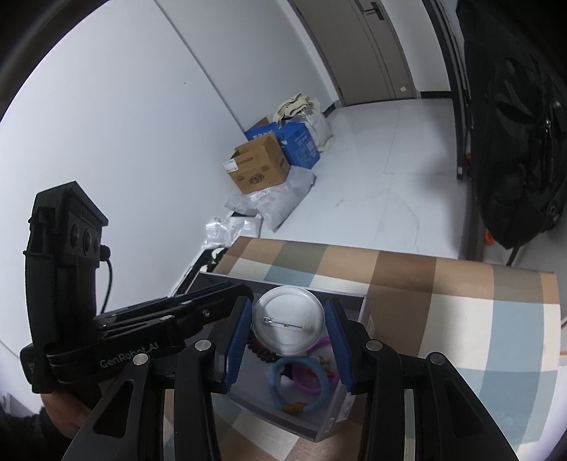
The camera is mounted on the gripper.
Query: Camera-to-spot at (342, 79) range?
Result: ~173.5 centimeters
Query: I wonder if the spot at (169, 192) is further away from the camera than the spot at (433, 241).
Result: yep
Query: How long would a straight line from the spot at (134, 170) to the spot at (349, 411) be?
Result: ~104.4 centimeters
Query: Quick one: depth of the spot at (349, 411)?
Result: ~12.8 centimeters
